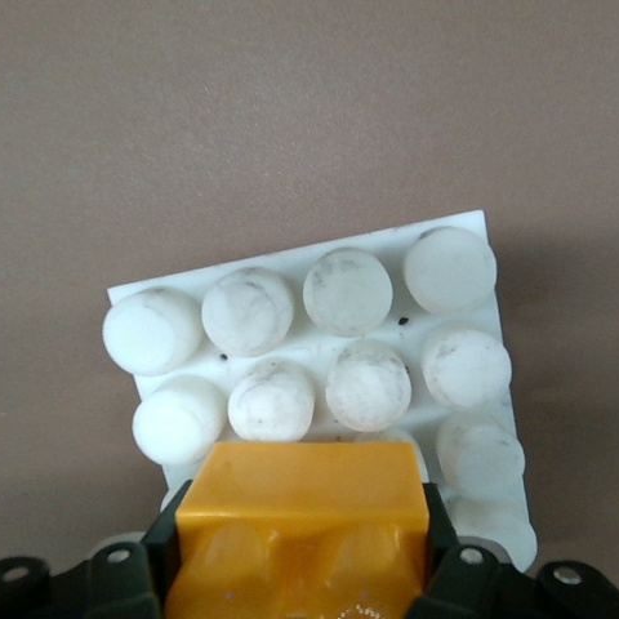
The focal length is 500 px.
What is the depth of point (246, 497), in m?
0.13
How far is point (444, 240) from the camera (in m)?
0.15
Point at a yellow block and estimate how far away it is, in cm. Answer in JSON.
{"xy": [295, 529], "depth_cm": 11.9}
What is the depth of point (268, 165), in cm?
16.5
